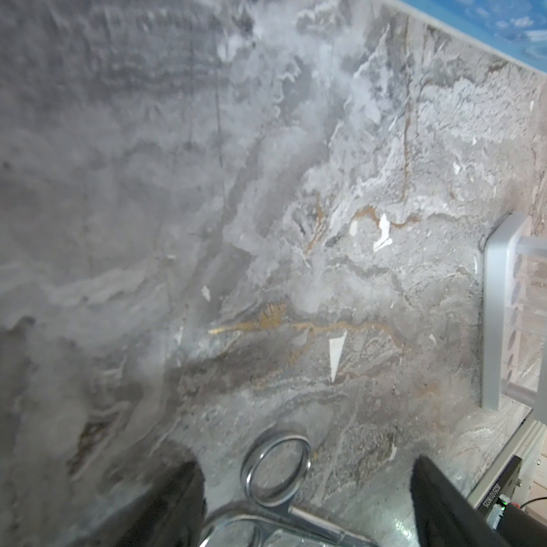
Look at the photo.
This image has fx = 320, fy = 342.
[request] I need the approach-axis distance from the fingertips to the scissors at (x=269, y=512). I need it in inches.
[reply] Close to 0.6 inches.
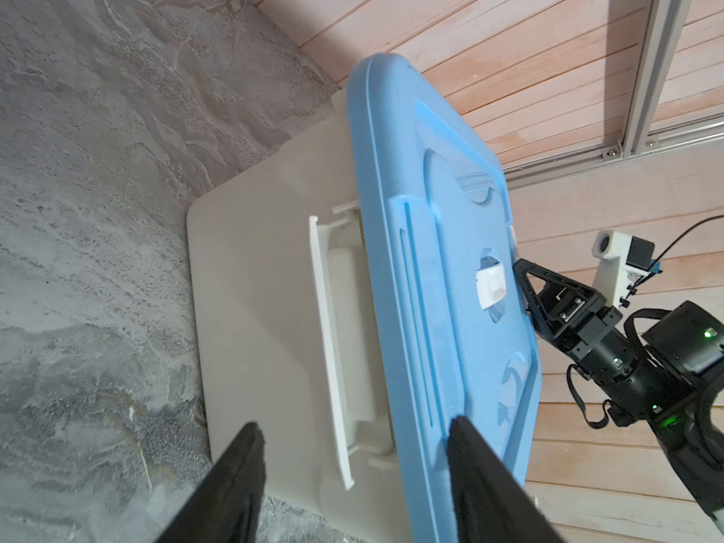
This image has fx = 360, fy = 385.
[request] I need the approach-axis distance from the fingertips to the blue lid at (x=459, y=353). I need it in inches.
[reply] Close to 3.1 inches.
